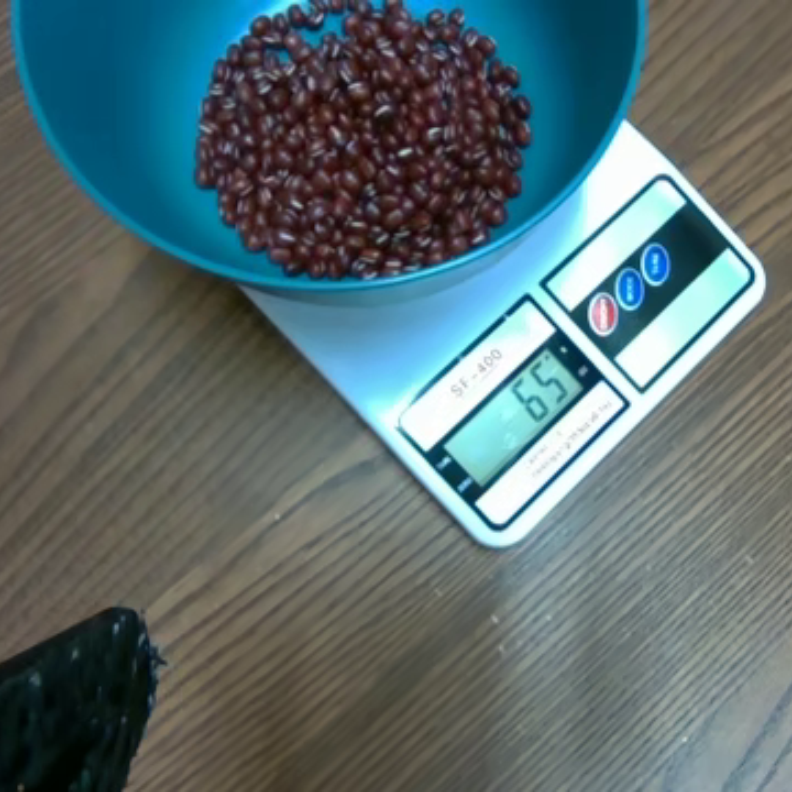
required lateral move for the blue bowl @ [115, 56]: left
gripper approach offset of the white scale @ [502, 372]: 16.5 centimetres
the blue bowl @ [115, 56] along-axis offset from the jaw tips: 16.6 centimetres
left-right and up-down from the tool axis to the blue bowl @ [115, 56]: left: 11.6 centimetres, up: 7.1 centimetres
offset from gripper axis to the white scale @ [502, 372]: right: 0.1 centimetres, down: 3.3 centimetres
